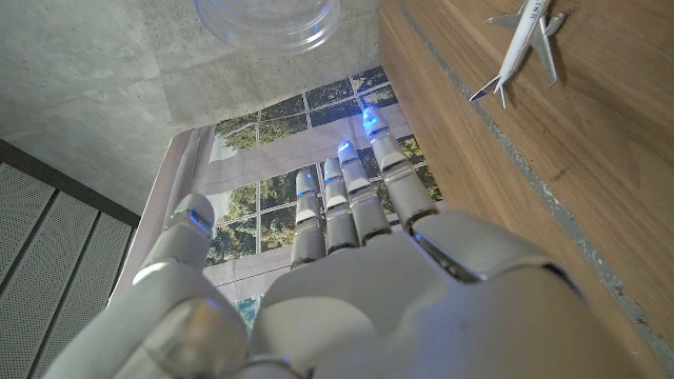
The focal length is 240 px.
Q1. Could you tell me how far apart the airplane at (523, 42) and the spot at (138, 102) really are (cm)? No need to be exact.
A1. The vector from the airplane at (523, 42) to the spot at (138, 102) has a length of 116 centimetres.

Q2. Could you tell me how far apart the spot at (411, 40) and the spot at (569, 196) really are (cm)? No need to be exact.
A2. The vector from the spot at (411, 40) to the spot at (569, 196) has a length of 49 centimetres.

Q3. Could you tell me how far apart the spot at (342, 75) and the spot at (242, 234) really are (cm)? No need to be exact.
A3. The vector from the spot at (342, 75) to the spot at (242, 234) has a length of 69 centimetres.

Q4. Could you tell me how far apart the spot at (76, 178) and the spot at (137, 184) really are (cm)? No need to be exact.
A4. The vector from the spot at (76, 178) to the spot at (137, 184) has a length of 23 centimetres.

Q5. What's the camera's distance to the airplane at (523, 42) (cm)? No need to be exact.
A5. The z-distance from the camera to the airplane at (523, 42) is 26 centimetres.

Q6. What depth would a depth sensor at the camera report for the spot at (242, 234) (cm)? No need to be exact.
A6. From the look of it, the spot at (242, 234) is 65 centimetres from the camera.

Q7. Quick one: depth of the spot at (137, 184) (cm)? No need to be exact.
A7. The spot at (137, 184) has a depth from the camera of 121 centimetres.

